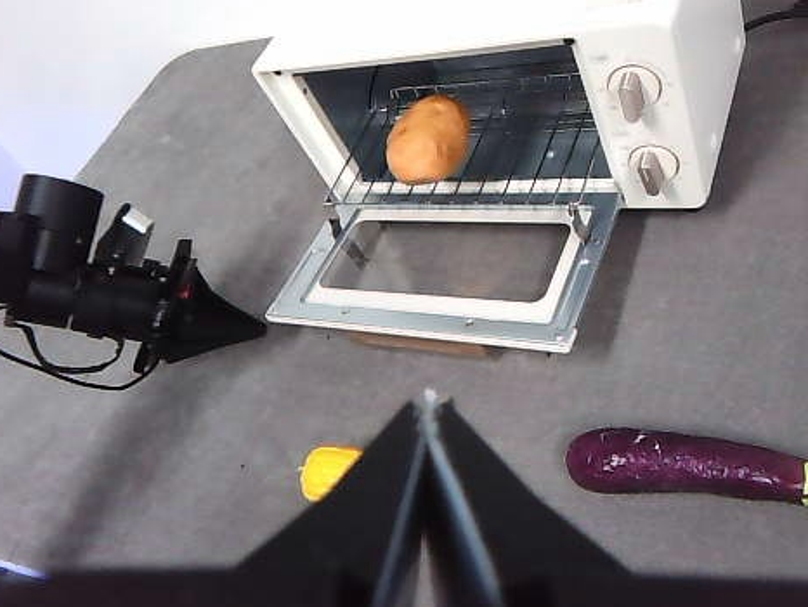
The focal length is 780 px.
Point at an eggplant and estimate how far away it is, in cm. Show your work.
Pixel: (614, 460)
Edge pixels: (710, 492), (714, 439)
Span in the image = √((714 - 710)² + (492 - 439)²) = 53 px
Real span ≈ 3.3 cm
Depth = focal length · real span / span in the image = 780 · 3.3 / 53 = 48.6 cm
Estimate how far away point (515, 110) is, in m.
0.76
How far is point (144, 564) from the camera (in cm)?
63.3
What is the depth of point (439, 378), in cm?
64.3
